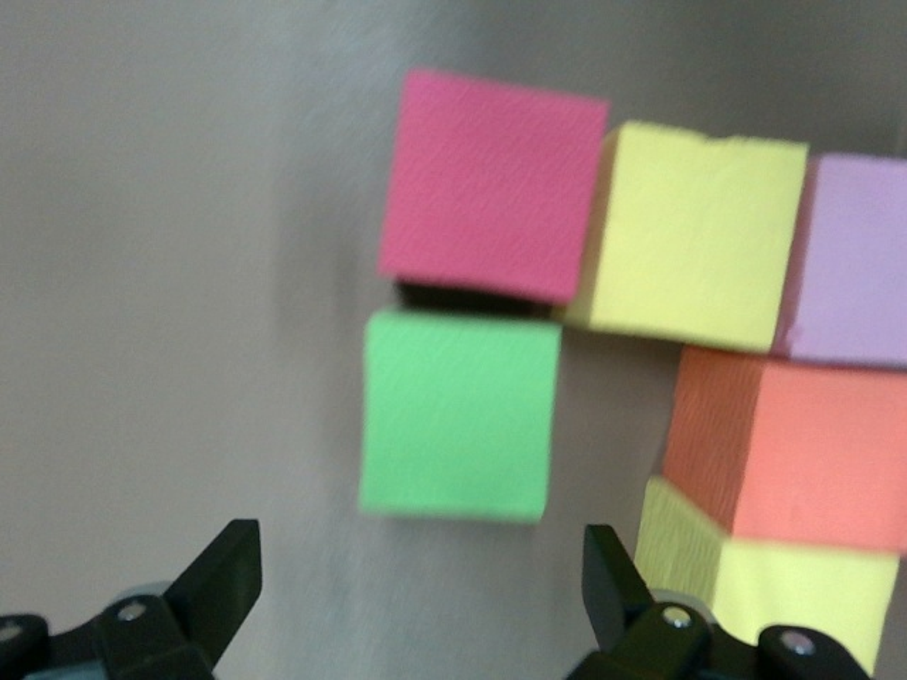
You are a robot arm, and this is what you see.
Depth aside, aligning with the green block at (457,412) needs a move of 1.0 cm right and 4.1 cm up.
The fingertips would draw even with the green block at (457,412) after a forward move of 0.8 cm.
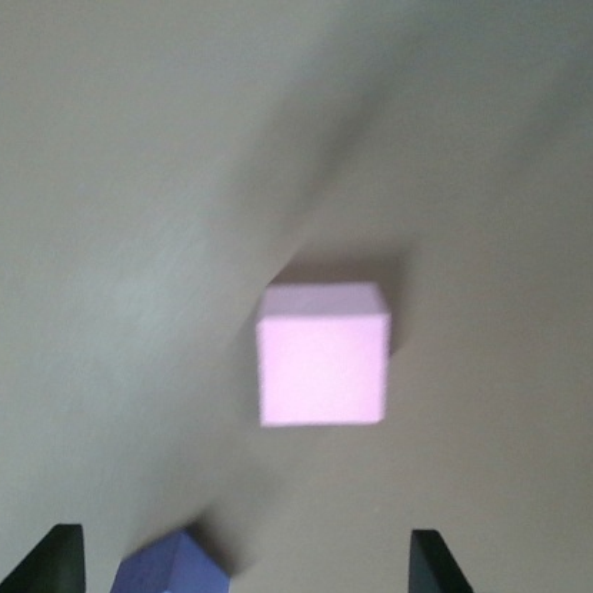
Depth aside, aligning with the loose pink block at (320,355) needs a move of 2.9 cm right and 4.9 cm up.
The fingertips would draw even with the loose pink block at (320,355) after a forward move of 12.1 cm.
